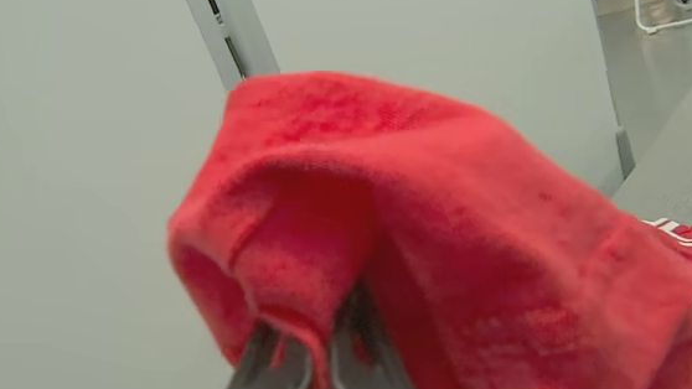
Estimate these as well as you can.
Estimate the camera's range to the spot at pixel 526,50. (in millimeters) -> 1183
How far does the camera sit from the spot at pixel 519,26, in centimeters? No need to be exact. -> 117
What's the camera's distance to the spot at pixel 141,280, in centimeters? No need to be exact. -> 59
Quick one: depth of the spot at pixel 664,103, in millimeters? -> 2463
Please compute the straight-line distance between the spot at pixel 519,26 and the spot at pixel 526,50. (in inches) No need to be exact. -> 2
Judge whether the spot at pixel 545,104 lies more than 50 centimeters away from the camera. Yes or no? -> Yes
